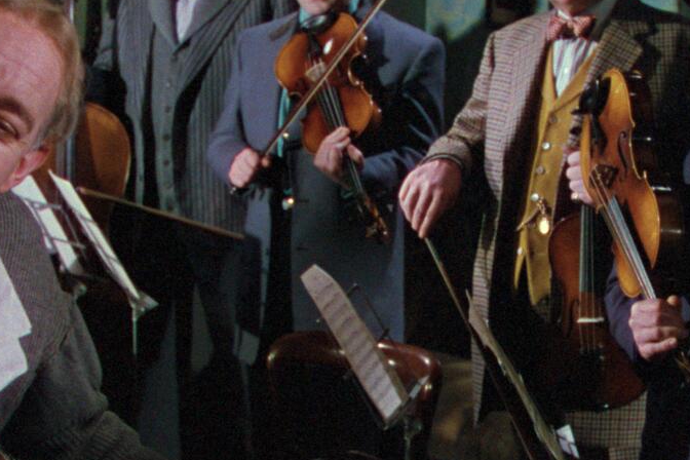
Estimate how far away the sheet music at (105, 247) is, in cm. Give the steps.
Edge pixels: (51, 174), (147, 312)
Physical size: about 37.9 cm
Size in the image = sqrt((147 - 51)^2 + (312 - 174)^2) = 168 px
Focal length: about 1090 px
Distance from the camera = focal length * physical size / size in the image = 1090 * 37.9 / 168 = 245.9 cm
